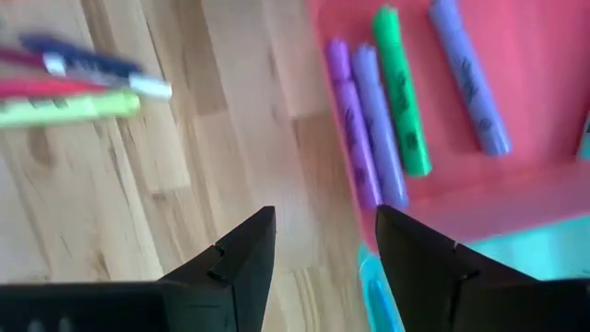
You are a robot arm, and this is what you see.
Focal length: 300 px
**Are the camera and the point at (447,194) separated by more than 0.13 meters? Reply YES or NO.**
YES.

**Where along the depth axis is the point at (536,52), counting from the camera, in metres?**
0.221 meters.

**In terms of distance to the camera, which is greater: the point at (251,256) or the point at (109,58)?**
The point at (109,58).

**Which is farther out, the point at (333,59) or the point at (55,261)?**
The point at (55,261).

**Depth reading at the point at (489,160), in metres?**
0.231 meters.

